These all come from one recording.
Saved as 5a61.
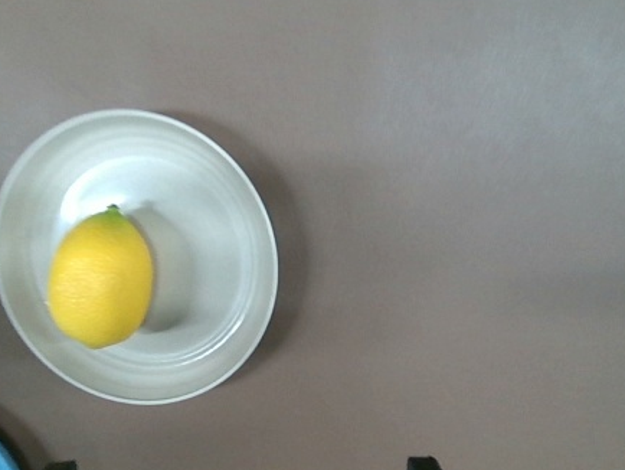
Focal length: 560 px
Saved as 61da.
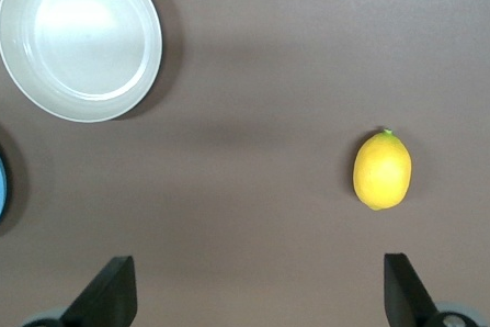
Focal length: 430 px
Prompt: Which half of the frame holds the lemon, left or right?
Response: Right

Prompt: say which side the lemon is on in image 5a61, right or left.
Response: Left

